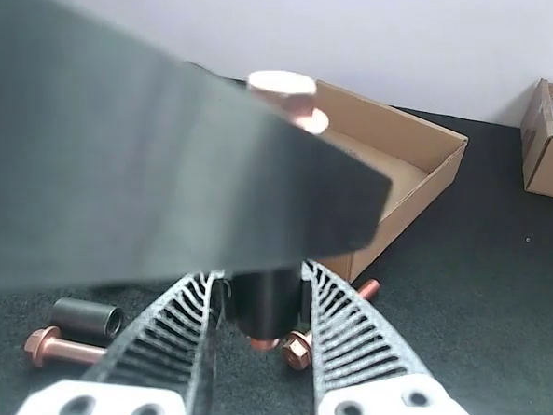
**Determine whether the dark sleeve @ (263,306) or the spot at pixel (404,47) is closer to the camera.**
The dark sleeve @ (263,306).

**What's the camera depth reading for the spot at pixel (503,228), in cm?**
Approximately 30.6 centimetres.

**In terms of distance from the camera, does the spot at pixel (334,0) exceed the spot at pixel (432,223)? (yes/no)**
Yes.

**Is the spot at pixel (496,226) in front of the spot at pixel (199,333), as seen from the camera? (yes/no)**
No.

**From the camera, how far is the spot at pixel (337,93), in cm?**
Approximately 39.7 centimetres.

**How far apart are the spot at pixel (404,47) and the dark sleeve @ (263,306) in real space, point to point, in cm?**
Approximately 38.7 centimetres.

